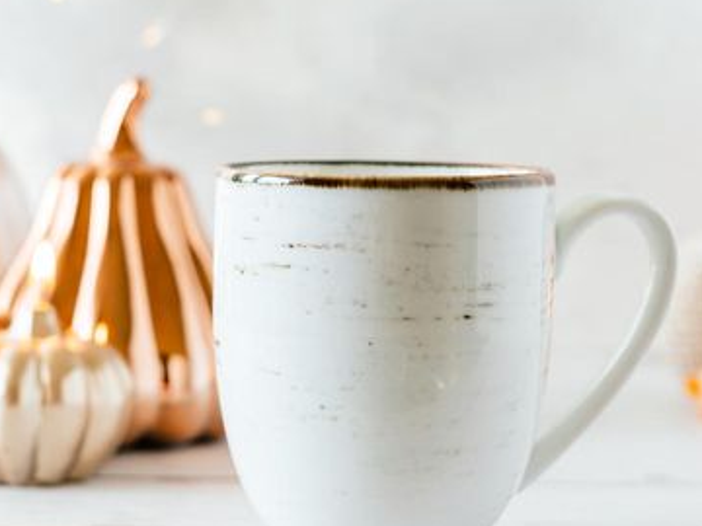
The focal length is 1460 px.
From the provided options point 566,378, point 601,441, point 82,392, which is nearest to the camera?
point 82,392

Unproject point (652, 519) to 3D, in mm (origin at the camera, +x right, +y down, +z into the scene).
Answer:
(133, 113, 642)

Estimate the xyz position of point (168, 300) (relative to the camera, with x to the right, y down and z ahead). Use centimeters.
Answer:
(-9, 2, 76)

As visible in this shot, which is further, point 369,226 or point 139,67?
point 139,67

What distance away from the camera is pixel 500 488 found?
534 millimetres

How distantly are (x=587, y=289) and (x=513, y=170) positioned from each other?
0.59m

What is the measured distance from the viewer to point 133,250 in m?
0.76

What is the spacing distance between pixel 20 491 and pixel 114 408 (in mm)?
58

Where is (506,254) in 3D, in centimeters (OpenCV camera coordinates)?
(5, 0, 51)

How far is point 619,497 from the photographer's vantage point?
0.68m

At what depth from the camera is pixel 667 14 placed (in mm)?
1070

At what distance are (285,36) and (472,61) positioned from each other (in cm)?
14

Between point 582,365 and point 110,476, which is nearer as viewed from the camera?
point 110,476

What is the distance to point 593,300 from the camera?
3.65 feet

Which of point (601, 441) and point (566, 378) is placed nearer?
point (601, 441)

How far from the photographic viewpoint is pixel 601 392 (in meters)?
0.57

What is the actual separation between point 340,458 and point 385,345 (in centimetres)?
4

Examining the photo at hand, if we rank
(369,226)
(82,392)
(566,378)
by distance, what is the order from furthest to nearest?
(566,378) → (82,392) → (369,226)

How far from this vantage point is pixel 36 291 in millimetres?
755

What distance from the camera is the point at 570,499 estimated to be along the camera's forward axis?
68cm

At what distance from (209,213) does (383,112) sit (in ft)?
0.49

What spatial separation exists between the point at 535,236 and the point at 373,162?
0.36 ft

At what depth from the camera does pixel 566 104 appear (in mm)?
1077
